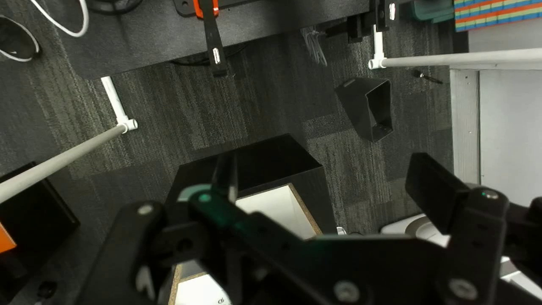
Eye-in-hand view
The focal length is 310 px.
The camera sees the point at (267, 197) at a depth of 82.3 centimetres.
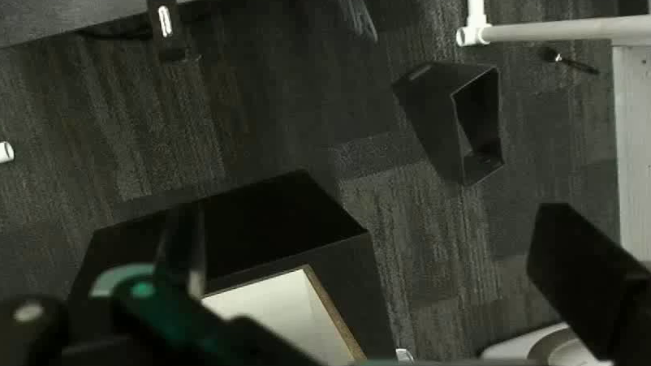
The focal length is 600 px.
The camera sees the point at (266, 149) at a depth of 124.4 centimetres.
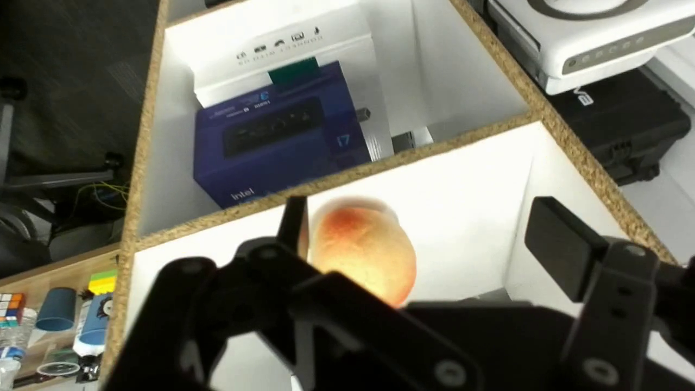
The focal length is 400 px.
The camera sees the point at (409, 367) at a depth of 6.8 centimetres.
